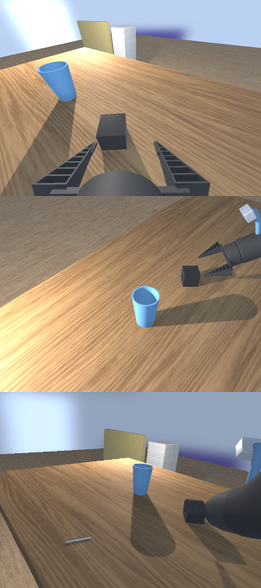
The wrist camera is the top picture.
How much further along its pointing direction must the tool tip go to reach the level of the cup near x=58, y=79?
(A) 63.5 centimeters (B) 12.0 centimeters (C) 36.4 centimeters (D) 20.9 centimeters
B
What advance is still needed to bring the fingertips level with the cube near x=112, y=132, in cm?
1.4 centimeters.
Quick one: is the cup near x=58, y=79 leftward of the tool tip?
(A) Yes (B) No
A
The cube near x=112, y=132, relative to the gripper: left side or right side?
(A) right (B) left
B
